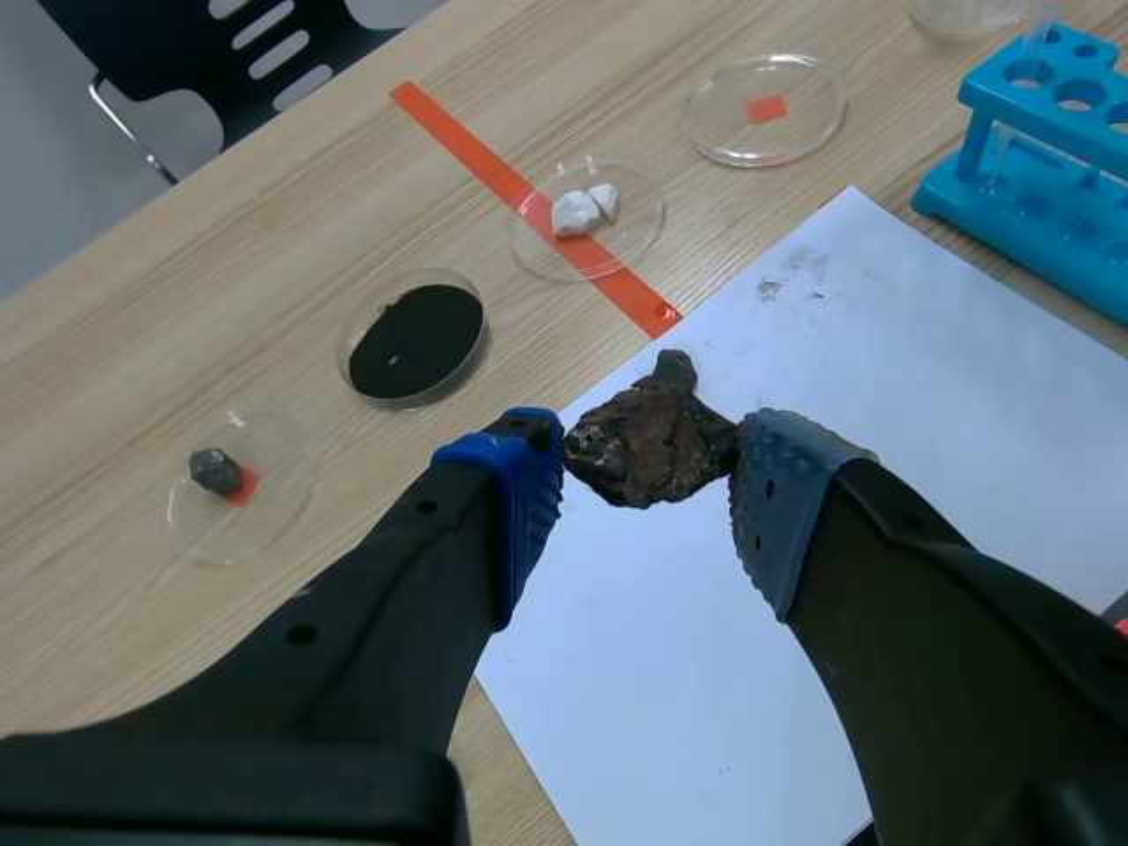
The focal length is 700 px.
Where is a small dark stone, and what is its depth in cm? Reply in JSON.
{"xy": [214, 467], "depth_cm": 36.8}
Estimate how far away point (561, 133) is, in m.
0.454
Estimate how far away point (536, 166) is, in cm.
44.5
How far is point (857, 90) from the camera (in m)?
0.407
